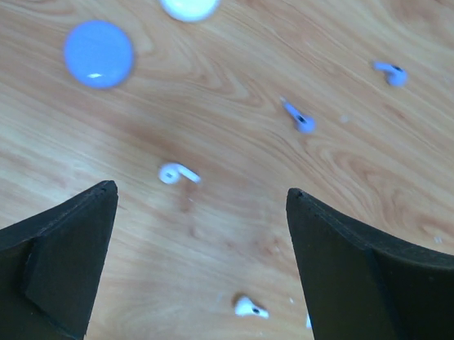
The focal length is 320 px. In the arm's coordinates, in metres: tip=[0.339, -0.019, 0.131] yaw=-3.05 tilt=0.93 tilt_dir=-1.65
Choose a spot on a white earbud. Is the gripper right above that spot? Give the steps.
White earbud: pixel (169, 174)
Going straight down, the gripper lands at: (170, 181)
Offset right in the picture ≈ -0.002 m
Offset up in the picture ≈ 0.005 m
Picture right, in the arm's axes = (cos(yaw), sin(yaw)) = (cos(-3.05), sin(-3.05)) = (-0.996, -0.091)
Picture up, in the arm's axes = (-sin(yaw), cos(yaw)) = (0.091, -0.996)
Move = offset right × picture right + offset up × picture up = -0.002 × (-0.996, -0.091) + 0.005 × (0.091, -0.996) = (0.002, -0.005) m
Goal = tip + move = (0.339, -0.019) + (0.002, -0.005) = (0.341, -0.024) m
Distance to move = √(0.002² + (-0.005)²) = 0.005 m
Lined up (within 0.02 m)? 0.005 < 0.02, so yes
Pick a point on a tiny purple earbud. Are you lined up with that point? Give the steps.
Tiny purple earbud: pixel (396, 77)
Going straight down, the gripper lands at: (170, 181)
Offset right in the picture ≈ 0.206 m
Offset up in the picture ≈ 0.101 m
Picture right, in the arm's axes = (cos(yaw), sin(yaw)) = (cos(-3.05), sin(-3.05)) = (-0.996, -0.091)
Picture up, in the arm's axes = (-sin(yaw), cos(yaw)) = (0.091, -0.996)
Move = offset right × picture right + offset up × picture up = 0.206 × (-0.996, -0.091) + 0.101 × (0.091, -0.996) = (-0.196, -0.119) m
Goal = tip + move = (0.339, -0.019) + (-0.196, -0.119) = (0.143, -0.138) m
Distance to move = √((-0.196)² + (-0.119)²) = 0.229 m
Lined up (within 0.02 m)? 0.229 ≥ 0.02, so no
